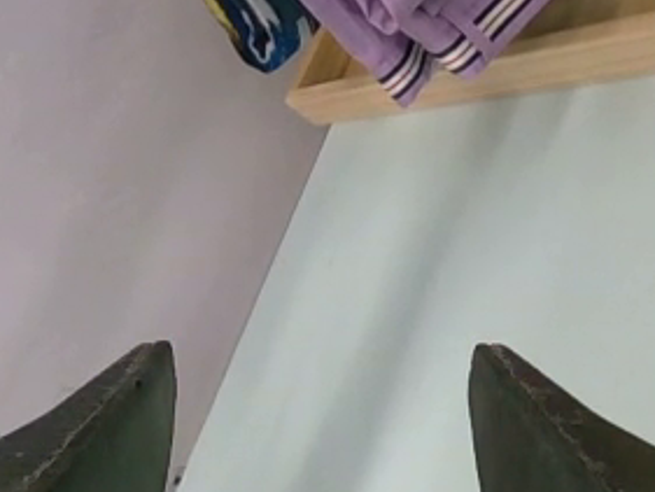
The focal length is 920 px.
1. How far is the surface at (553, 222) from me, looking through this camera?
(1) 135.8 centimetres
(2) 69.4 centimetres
(2) 69.4 centimetres
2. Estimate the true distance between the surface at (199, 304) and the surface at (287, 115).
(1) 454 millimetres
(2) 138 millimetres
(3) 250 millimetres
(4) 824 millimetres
(3) 250 millimetres
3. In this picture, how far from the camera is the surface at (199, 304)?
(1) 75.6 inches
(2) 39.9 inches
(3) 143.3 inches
(2) 39.9 inches
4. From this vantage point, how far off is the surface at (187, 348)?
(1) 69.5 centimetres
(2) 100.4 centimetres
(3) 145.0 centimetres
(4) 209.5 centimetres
(2) 100.4 centimetres
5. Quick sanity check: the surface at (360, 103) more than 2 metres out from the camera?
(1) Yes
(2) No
(2) No
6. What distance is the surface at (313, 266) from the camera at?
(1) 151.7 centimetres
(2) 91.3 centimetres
(2) 91.3 centimetres
